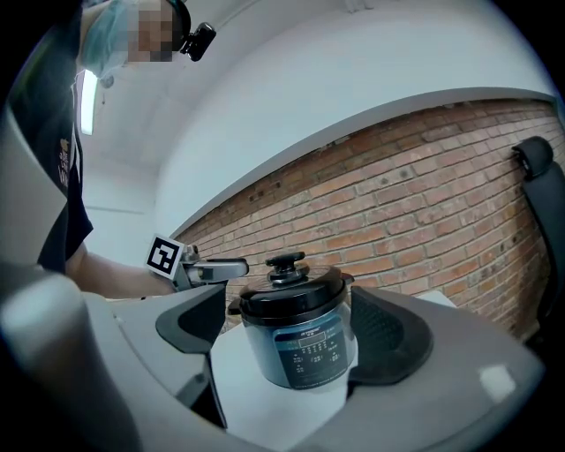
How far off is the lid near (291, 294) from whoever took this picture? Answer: roughly 197 mm
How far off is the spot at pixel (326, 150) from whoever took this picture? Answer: roughly 542 mm
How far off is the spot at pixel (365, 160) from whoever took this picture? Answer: roughly 456 mm
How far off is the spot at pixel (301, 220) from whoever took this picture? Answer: roughly 590 mm
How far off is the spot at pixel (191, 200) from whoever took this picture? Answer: roughly 910 mm
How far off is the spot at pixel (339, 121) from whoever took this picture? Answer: roughly 380 mm
